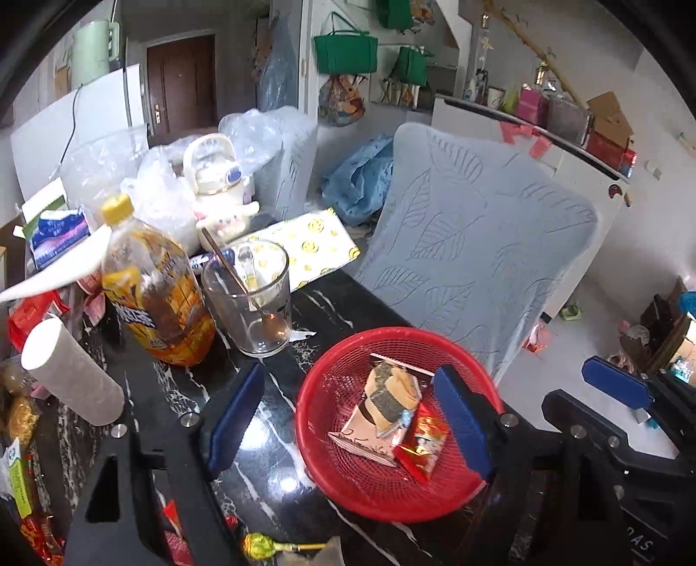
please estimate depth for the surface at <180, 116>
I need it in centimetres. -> Approximately 234.7 cm.
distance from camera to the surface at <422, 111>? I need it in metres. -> Approximately 1.559 m.
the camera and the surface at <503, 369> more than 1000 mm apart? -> No.
